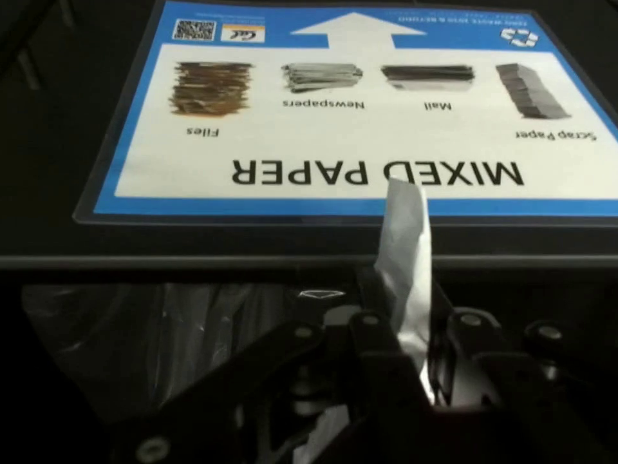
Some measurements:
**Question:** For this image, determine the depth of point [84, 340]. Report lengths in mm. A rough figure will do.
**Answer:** Around 303 millimetres

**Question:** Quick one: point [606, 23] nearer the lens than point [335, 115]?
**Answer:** No

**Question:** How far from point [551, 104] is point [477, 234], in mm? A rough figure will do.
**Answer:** Around 130 millimetres

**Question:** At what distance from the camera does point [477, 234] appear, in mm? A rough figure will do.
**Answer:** Around 218 millimetres

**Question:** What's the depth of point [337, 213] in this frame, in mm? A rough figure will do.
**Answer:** Around 222 millimetres

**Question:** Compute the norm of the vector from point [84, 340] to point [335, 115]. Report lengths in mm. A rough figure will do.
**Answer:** Around 213 millimetres

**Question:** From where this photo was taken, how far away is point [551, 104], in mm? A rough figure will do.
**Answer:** Around 291 millimetres

